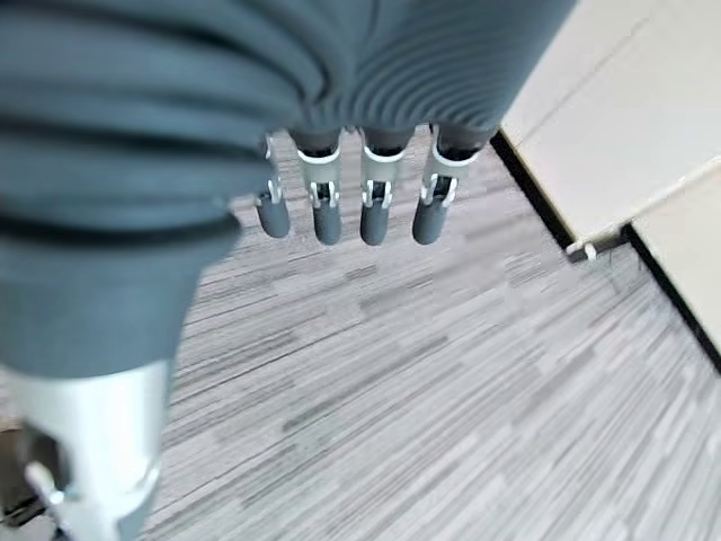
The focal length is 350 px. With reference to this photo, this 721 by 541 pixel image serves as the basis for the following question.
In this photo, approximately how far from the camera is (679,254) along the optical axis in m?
1.01

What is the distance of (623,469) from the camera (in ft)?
2.46

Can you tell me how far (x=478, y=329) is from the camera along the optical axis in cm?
74.5

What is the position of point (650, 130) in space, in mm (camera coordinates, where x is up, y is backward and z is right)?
(336, -750, 650)

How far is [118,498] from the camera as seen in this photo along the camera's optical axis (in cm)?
11.5

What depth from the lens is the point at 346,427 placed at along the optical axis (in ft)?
1.83

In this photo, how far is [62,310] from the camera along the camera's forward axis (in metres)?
0.07

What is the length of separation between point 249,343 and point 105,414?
0.47m

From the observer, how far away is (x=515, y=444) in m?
0.67

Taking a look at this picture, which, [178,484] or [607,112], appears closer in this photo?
[178,484]

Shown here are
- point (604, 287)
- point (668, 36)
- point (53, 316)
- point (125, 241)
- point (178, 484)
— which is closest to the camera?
point (125, 241)

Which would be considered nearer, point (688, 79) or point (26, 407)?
point (26, 407)

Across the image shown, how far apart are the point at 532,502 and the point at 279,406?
0.50 metres

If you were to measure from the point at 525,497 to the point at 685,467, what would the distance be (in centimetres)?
51.9

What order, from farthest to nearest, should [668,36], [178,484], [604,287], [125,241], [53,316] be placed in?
1. [604,287]
2. [668,36]
3. [178,484]
4. [53,316]
5. [125,241]

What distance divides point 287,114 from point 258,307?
53.2 cm

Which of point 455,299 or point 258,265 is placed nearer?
point 258,265

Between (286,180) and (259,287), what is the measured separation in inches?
9.34

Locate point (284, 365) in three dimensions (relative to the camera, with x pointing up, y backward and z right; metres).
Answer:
(-0.121, -0.554, -0.093)

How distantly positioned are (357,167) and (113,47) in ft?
2.60

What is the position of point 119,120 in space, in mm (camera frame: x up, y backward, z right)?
(19, -41, -26)

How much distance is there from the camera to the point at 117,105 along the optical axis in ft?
0.13

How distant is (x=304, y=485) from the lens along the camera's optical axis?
50.3 cm
